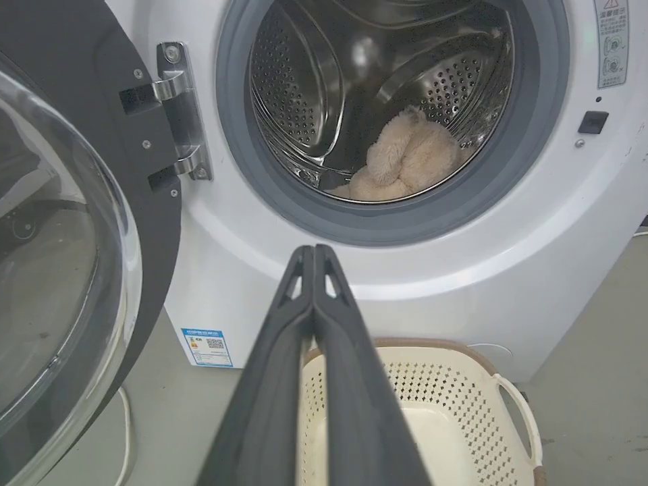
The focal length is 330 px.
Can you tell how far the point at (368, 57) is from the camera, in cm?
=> approximately 62.3 centimeters
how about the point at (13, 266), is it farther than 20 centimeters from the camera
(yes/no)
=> yes
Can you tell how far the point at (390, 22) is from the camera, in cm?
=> approximately 58.4 centimeters
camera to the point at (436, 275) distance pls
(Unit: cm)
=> approximately 45.0 centimeters
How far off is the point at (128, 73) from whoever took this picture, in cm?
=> approximately 25.3 centimeters
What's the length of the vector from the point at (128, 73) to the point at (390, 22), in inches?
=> approximately 20.0 inches
